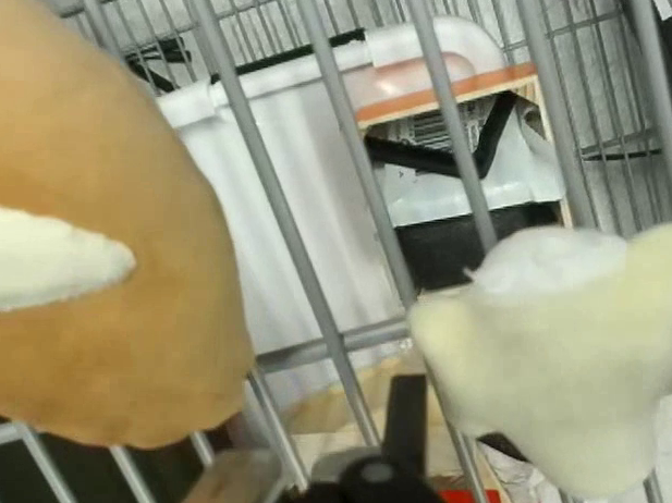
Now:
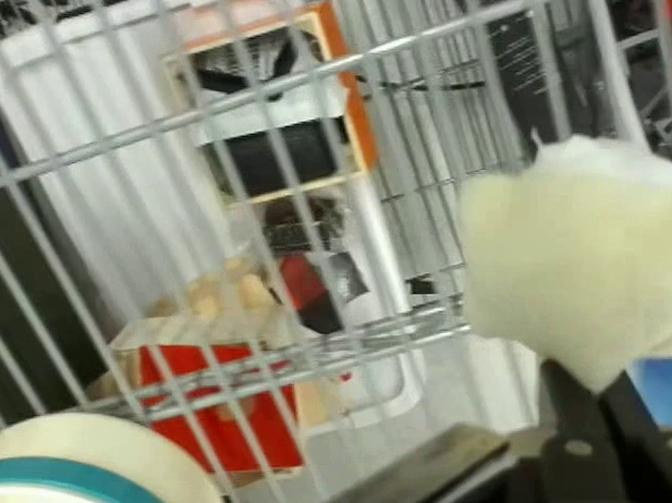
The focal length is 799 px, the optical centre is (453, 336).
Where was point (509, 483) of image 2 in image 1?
on the gripper
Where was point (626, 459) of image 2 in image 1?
on the gripper
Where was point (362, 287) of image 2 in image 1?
hidden
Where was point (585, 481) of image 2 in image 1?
on the gripper
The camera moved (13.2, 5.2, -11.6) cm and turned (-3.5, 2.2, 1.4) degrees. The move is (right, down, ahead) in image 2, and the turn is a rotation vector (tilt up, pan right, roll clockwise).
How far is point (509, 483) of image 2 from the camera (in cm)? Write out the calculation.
Match in image 1: it moves with the camera, so can't triangulate
Estimated depth ≈ 12.4 cm
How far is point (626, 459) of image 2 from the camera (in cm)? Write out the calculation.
Match in image 1: it moves with the camera, so can't triangulate
Estimated depth ≈ 13.5 cm
